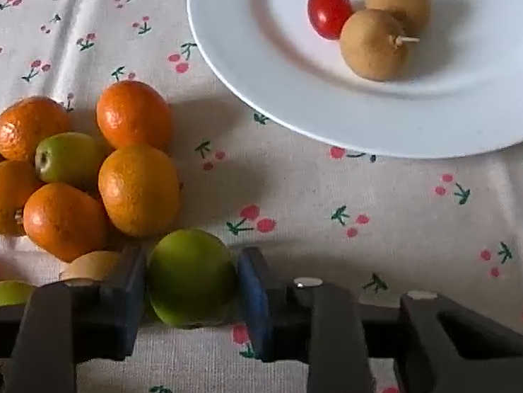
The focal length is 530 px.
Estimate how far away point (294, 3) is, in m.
0.24
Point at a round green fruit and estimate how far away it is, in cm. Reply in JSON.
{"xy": [192, 287], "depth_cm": 13.3}
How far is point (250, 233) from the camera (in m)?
0.19
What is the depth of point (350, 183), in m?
0.18
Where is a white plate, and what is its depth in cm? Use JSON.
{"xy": [512, 113], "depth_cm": 16.8}
